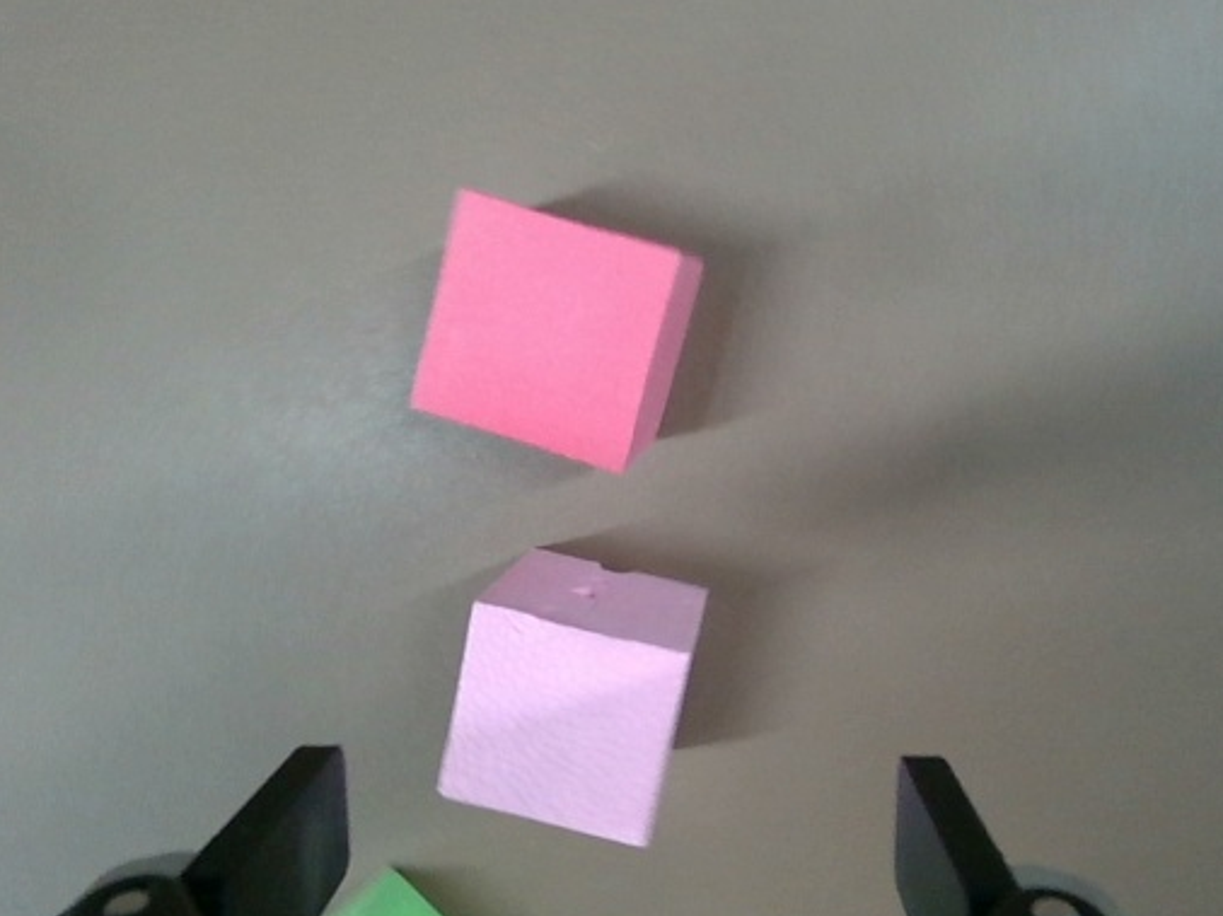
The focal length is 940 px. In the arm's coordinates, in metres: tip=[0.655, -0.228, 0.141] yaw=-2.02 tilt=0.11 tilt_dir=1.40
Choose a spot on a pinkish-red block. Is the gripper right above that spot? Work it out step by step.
Pinkish-red block: pixel (559, 320)
Going straight down, the gripper lands at: (681, 633)
Offset right in the image ≈ -0.028 m
Offset up in the image ≈ 0.086 m
Image right, in the arm's axes = (cos(yaw), sin(yaw)) = (cos(-2.02), sin(-2.02)) = (-0.434, -0.901)
Image up, in the arm's axes = (-sin(yaw), cos(yaw)) = (0.901, -0.434)
Move = offset right × image right + offset up × image up = -0.028 × (-0.434, -0.901) + 0.086 × (0.901, -0.434) = (0.090, -0.012) m
Target = tip + move = (0.655, -0.228) + (0.090, -0.012) = (0.745, -0.240) m
Distance to move = √(0.090² + (-0.012)²) = 0.091 m
Lined up (within 0.02 m)? 0.091 ≥ 0.02, so no
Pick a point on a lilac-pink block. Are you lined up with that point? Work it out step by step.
Lilac-pink block: pixel (574, 670)
Going straight down, the gripper lands at: (681, 633)
Offset right in the image ≈ -0.028 m
Offset up in the image ≈ -0.008 m
Image right, in the arm's axes = (cos(yaw), sin(yaw)) = (cos(-2.02), sin(-2.02)) = (-0.434, -0.901)
Image up, in the arm's axes = (-sin(yaw), cos(yaw)) = (0.901, -0.434)
Move = offset right × image right + offset up × image up = -0.028 × (-0.434, -0.901) + (-0.008) × (0.901, -0.434) = (0.005, 0.029) m
Target = tip + move = (0.655, -0.228) + (0.005, 0.029) = (0.660, -0.199) m
Distance to move = √(0.005² + 0.029²) = 0.029 m
Lined up (within 0.02 m)? 0.029 ≥ 0.02, so no
